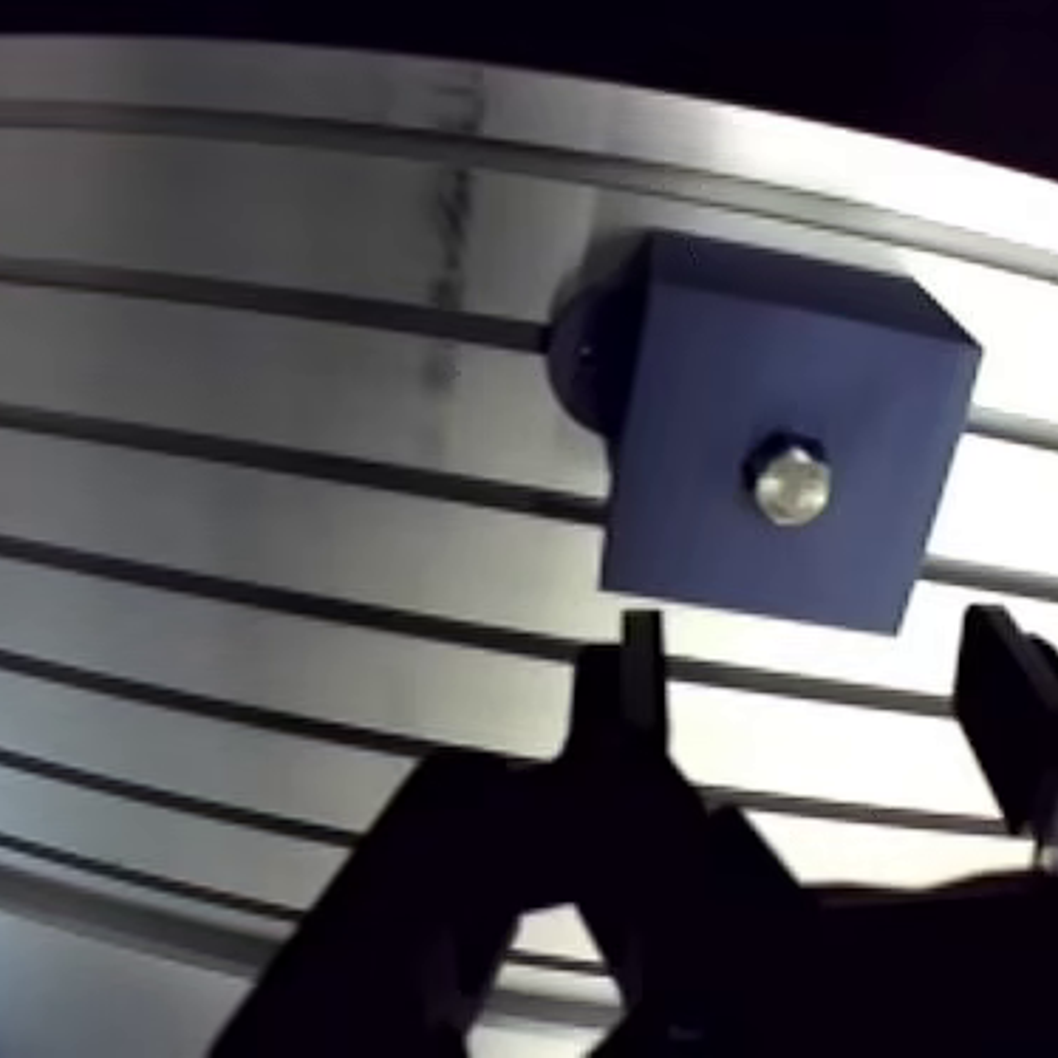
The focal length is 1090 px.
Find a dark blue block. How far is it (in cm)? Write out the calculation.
Location: (799, 346)
Edges: (625, 409), (949, 463)
Size in the image = sqrt((949 - 625)**2 + (463 - 409)**2) = 328 px
Real size ~ 7.4 cm
Distance from the camera = focal length * real size / size in the image = 1090 * 7.4 / 328 = 24.6 cm
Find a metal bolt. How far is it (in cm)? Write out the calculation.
Location: (787, 468)
Edges: (789, 439), (789, 524)
Size in the image = 524 - 439 = 85 px
Real size ~ 1.9 cm
Distance from the camera = focal length * real size / size in the image = 1090 * 1.9 / 85 = 24.4 cm
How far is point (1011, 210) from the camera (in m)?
0.280
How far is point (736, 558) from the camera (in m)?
0.251
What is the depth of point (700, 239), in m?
0.282
